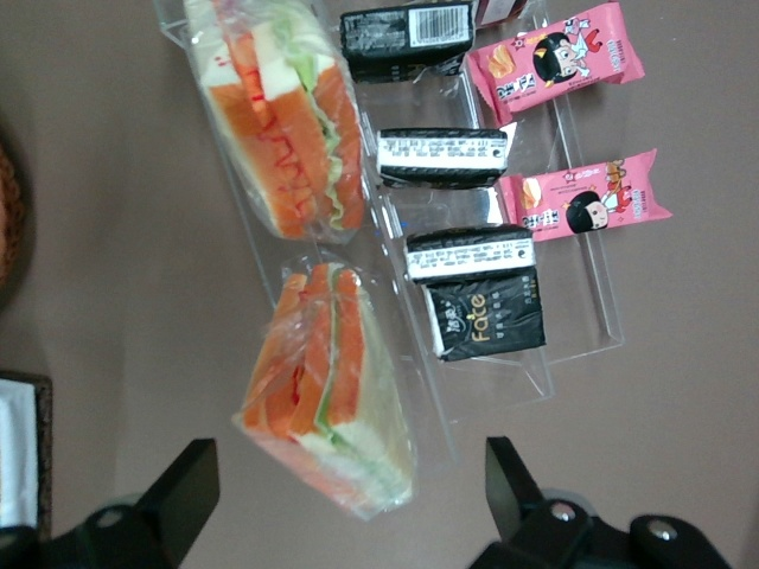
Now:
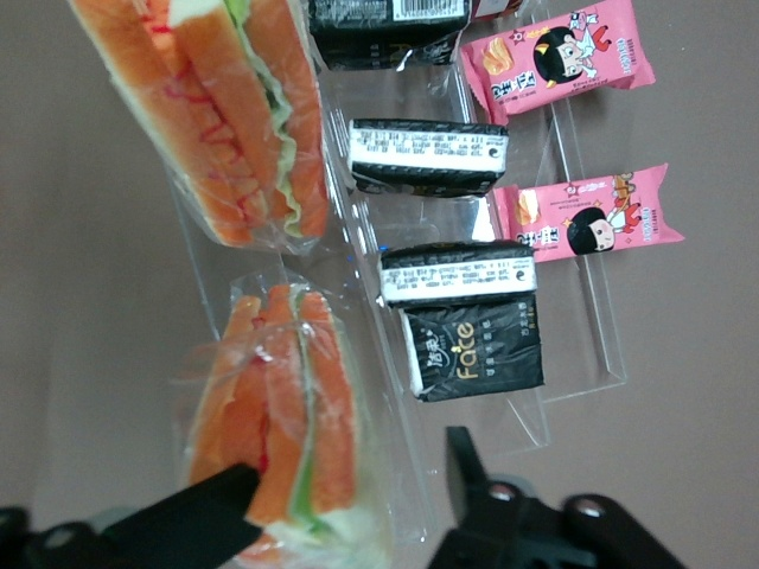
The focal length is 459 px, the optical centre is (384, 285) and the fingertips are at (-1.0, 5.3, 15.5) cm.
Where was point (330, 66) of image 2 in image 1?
[357, 82]
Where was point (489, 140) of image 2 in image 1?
[492, 143]
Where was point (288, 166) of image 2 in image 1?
[336, 178]
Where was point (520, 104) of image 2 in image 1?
[522, 103]
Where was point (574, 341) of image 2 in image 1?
[578, 309]
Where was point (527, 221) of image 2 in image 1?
[530, 205]
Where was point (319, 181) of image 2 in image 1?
[357, 187]
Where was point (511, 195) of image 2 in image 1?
[516, 182]
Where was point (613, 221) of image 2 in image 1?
[607, 202]
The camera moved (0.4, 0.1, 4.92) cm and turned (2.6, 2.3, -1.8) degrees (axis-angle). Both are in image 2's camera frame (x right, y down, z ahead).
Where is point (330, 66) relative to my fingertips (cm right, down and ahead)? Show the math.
Same point in image 1: (357, 82)
Lens distortion: small
Corrected for the turn = (357, 82) rotated by (-2.6, -2.3, 1.8) degrees = (345, 105)
Disparity in y = 105 - 66 = 39 px
Pixels from centre = 105 - 285 = -180 px
Depth = (focal length · move down - pixels from centre · move ahead) / disparity = (459 · 0.1 - (-180) · 4.92) / 39 = (45.9 - (-885.6)) / 39 = 931.5 / 39 = 23.9 cm
Right of the camera = (x - centre x) · depth / focal length = (330 - 384) · 23.9 / 459 = -2.8 cm
Down from the camera = (y - centre y) · depth / focal length = (66 - 285) · 23.9 / 459 = -11.4 cm
Offset = (right, down, depth) - fingertips = (-2.8, -11.4, 23.9) - (-1.0, 5.3, 15.5) = (-1.8, -16.7, 8.4) cm
Is that point where the fingertips would close? no
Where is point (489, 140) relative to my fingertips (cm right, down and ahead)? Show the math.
Same point in image 1: (492, 143)
Lens distortion: small
Corrected for the turn = (492, 143) rotated by (-2.6, -2.3, 1.8) degrees = (475, 170)
Disparity in y = 170 - 140 = 30 px
Pixels from centre = 170 - 285 = -115 px
Depth = (focal length · move down - pixels from centre · move ahead) / disparity = (459 · 0.1 - (-115) · 4.92) / 30 = (45.9 - (-565.8)) / 30 = 611.7 / 30 = 20.4 cm
Right of the camera = (x - centre x) · depth / focal length = (489 - 384) · 20.4 / 459 = 4.7 cm
Down from the camera = (y - centre y) · depth / focal length = (140 - 285) · 20.4 / 459 = -6.4 cm
Offset = (right, down, depth) - fingertips = (4.7, -6.4, 20.4) - (-1.0, 5.3, 15.5) = (5.7, -11.7, 4.9) cm
Is that point where the fingertips would close? no
